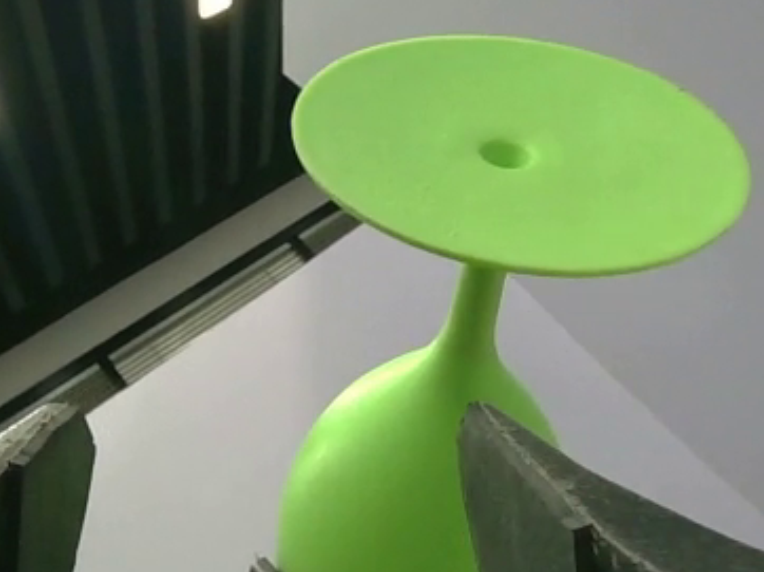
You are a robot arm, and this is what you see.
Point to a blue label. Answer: I can't spot any blue label.
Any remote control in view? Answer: no
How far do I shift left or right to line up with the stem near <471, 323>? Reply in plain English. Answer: 4.1 cm to the right.
